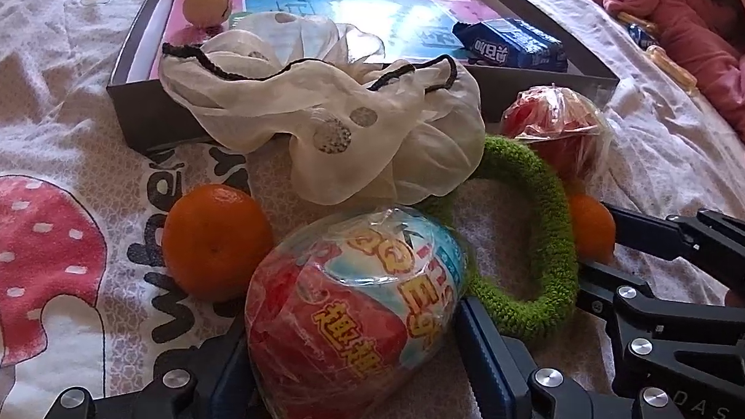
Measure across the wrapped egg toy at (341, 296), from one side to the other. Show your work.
Physical span ≈ 4.9 cm
Opposite edges: (292, 233), (405, 379)
Apparent span = √((405 − 292)² + (379 − 233)²) = 185 px
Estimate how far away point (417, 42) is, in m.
0.24
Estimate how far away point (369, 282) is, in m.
0.09
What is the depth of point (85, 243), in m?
0.11
